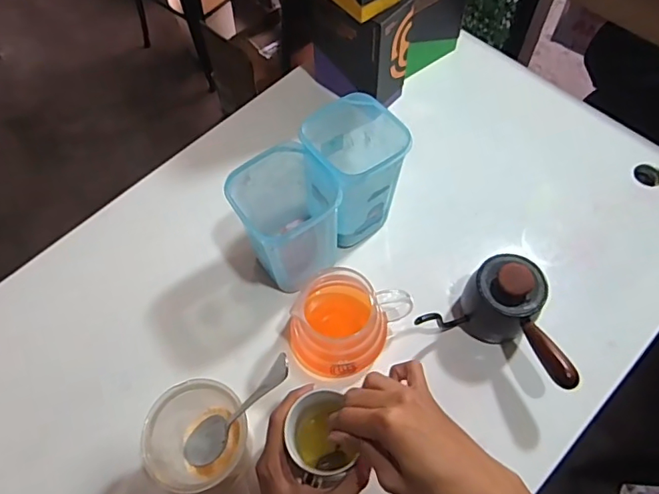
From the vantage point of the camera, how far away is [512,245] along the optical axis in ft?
2.056

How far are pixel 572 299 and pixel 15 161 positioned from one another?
6.070ft

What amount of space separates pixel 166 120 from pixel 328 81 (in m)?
1.334

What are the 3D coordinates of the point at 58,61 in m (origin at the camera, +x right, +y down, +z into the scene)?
(-1.019, -0.696, 1.909)

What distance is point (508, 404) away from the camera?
0.526 m

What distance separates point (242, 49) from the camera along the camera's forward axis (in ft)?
4.980

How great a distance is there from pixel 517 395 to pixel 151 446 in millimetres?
360

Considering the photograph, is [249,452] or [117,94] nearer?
[249,452]

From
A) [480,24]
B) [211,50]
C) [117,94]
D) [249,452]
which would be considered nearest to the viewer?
[249,452]

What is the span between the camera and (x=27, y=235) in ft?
5.557

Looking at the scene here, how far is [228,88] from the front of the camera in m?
1.674

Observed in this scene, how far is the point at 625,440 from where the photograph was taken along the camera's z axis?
41.51 inches

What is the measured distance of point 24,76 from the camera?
73.61 inches

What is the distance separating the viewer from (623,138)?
26.01 inches

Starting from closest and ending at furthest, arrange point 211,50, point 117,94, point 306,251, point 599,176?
1. point 306,251
2. point 599,176
3. point 211,50
4. point 117,94

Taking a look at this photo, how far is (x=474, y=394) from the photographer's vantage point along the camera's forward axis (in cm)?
53.4

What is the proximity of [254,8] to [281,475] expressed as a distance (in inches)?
71.41

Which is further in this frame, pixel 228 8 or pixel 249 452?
pixel 228 8

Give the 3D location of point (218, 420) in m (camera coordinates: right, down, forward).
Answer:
(-0.106, 0.165, 0.485)

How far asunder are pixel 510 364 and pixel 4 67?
2.066 m

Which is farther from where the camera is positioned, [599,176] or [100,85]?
[100,85]

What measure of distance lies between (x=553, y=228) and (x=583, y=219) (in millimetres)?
40

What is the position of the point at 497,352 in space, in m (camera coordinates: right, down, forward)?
(0.181, 0.113, 0.549)
